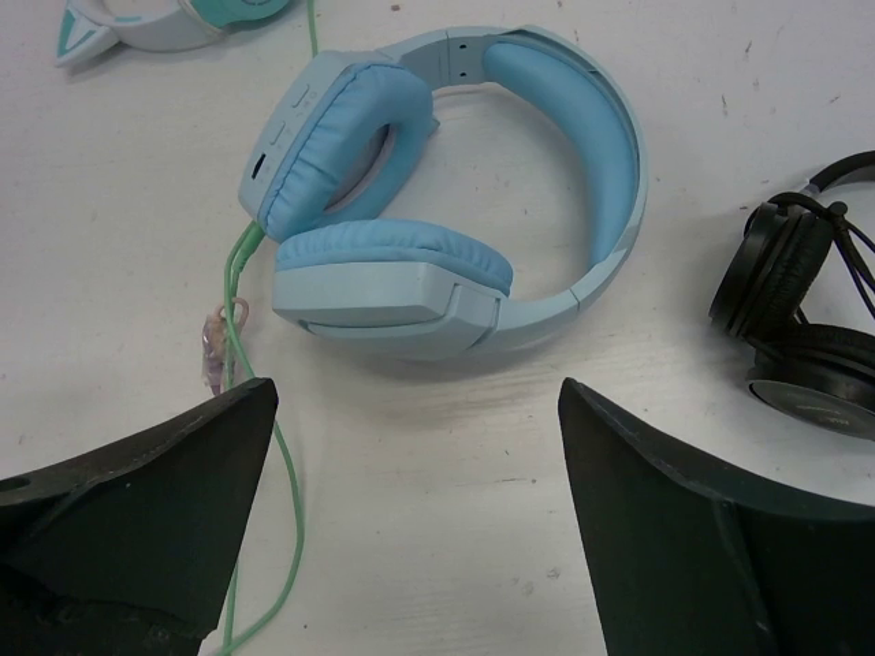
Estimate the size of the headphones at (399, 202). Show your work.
True size ≈ 19.6 cm
Opposite edges: (261, 228), (645, 158)
Size in the image = √((645 - 261)² + (228 - 158)²) = 390 px
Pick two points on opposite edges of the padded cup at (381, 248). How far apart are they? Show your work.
True size ≈ 10.7 cm
Opposite edges: (289, 239), (508, 262)
Size in the image = √((508 - 289)² + (262 - 239)²) = 220 px
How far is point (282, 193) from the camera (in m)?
0.263
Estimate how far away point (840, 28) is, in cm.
33.3
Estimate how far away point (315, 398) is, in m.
0.317
